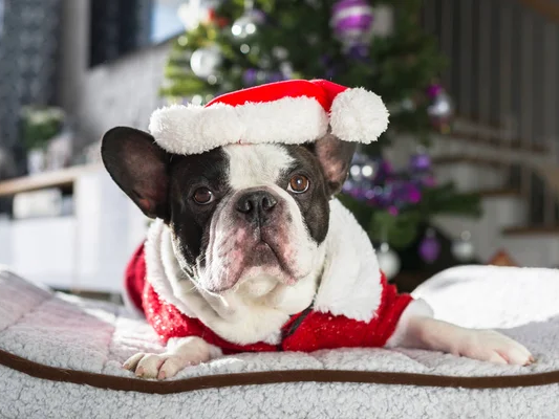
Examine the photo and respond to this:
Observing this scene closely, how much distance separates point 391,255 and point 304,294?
1.25 metres

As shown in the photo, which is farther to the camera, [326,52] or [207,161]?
[326,52]

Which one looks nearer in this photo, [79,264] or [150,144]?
[150,144]

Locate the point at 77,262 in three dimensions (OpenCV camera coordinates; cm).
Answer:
(-110, 29, 343)

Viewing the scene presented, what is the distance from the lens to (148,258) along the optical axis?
3.85ft

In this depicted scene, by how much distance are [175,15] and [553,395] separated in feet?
9.97

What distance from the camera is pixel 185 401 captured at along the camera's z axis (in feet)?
2.58

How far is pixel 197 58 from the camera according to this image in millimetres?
2300

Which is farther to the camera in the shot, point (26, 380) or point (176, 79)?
point (176, 79)

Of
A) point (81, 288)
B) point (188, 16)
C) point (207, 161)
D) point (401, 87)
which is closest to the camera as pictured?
point (207, 161)

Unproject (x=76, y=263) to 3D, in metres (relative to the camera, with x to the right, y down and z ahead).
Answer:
(-1.11, 0.30, 3.44)

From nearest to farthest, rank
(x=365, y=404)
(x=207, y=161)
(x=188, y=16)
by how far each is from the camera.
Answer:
(x=365, y=404) → (x=207, y=161) → (x=188, y=16)

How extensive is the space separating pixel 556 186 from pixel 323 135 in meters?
3.21

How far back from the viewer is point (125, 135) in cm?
104

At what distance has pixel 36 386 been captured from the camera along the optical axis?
80cm

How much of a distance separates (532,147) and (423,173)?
6.58 feet

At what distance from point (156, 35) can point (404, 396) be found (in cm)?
317

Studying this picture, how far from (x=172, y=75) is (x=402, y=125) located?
0.93 metres

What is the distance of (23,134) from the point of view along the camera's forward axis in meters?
4.57

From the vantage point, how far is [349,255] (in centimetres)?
105

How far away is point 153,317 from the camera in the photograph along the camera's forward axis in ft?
3.70

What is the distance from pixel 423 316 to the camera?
1.05 meters

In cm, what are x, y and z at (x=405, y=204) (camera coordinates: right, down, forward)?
(45, -2, 226)
